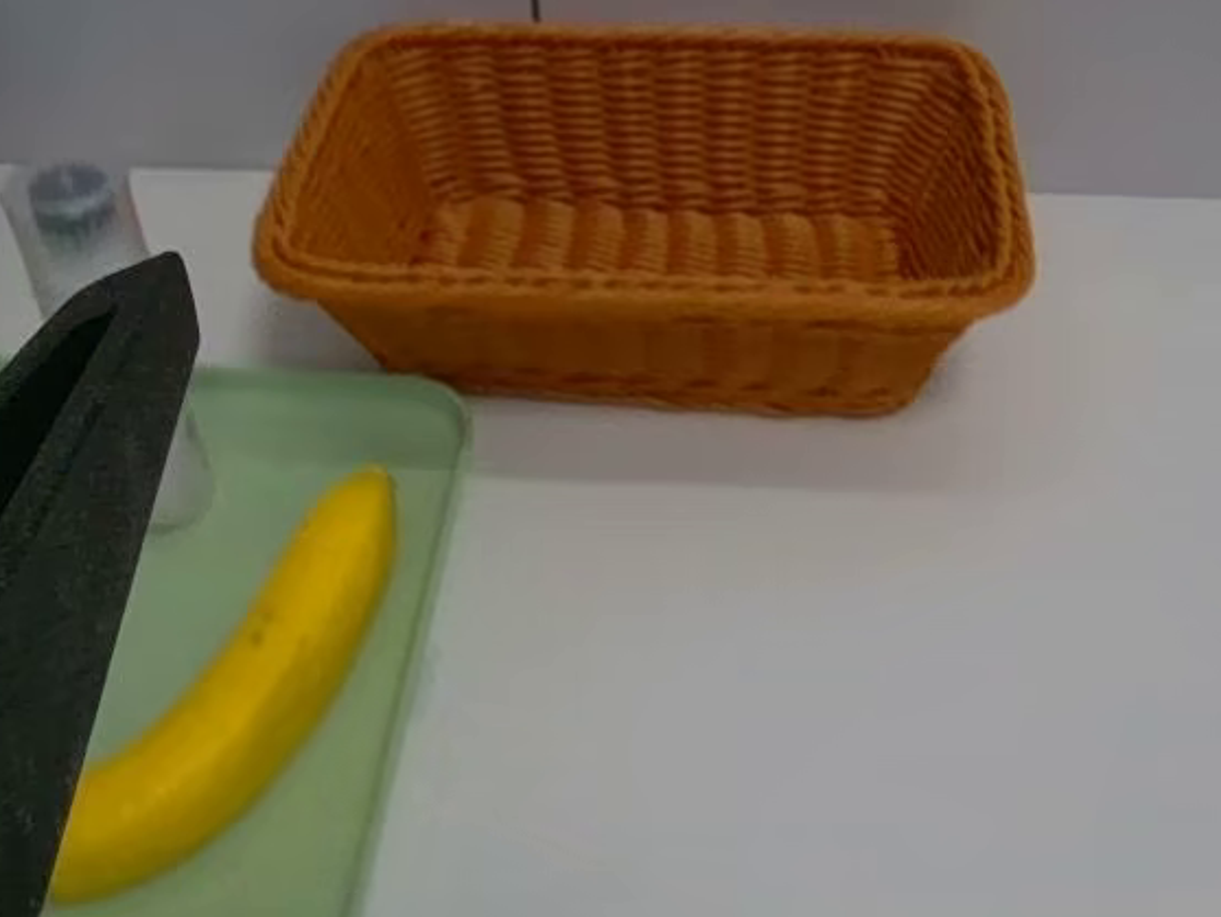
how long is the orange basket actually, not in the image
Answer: 28.4 centimeters.
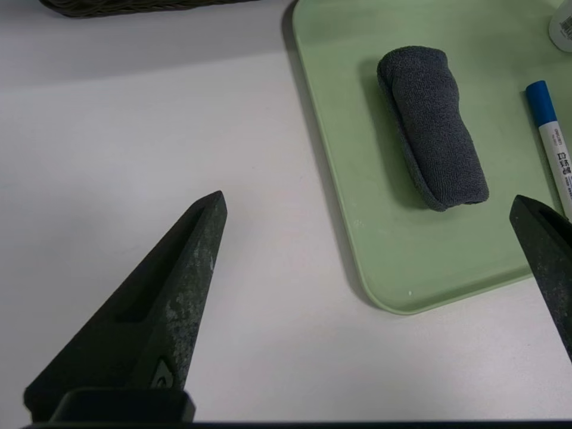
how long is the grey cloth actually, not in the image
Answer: 12.4 centimeters.
